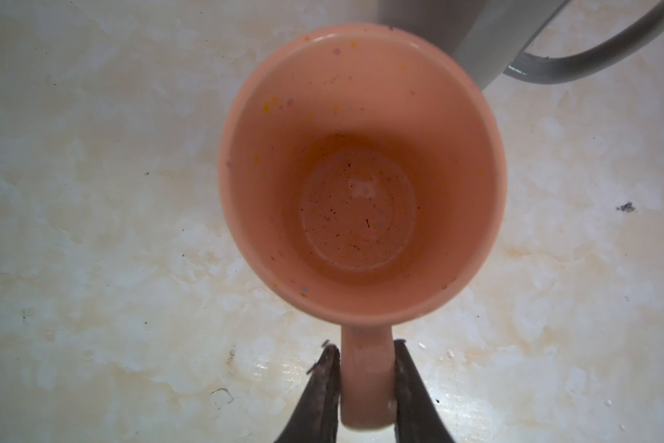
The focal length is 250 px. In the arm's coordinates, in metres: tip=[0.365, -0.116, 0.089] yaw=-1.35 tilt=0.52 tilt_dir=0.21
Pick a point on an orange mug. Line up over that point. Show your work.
Orange mug: pixel (359, 81)
Where the gripper would land: (359, 362)
Offset right in the picture ~ 0.000 m
Offset up in the picture ~ 0.092 m
Picture right, in the arm's axes = (cos(yaw), sin(yaw)) = (cos(-1.35), sin(-1.35)) = (0.219, -0.976)
Picture up, in the arm's axes = (-sin(yaw), cos(yaw)) = (0.976, 0.219)
Move = offset right * picture right + offset up * picture up = 0.000 * (0.219, -0.976) + 0.092 * (0.976, 0.219) = (0.090, 0.020) m
Target = tip + move = (0.365, -0.116) + (0.090, 0.020) = (0.455, -0.096) m
Distance to move = sqrt(0.090**2 + 0.020**2) = 0.092 m
Lined up already (within 0.02 m)? 0.092 >= 0.02, so no
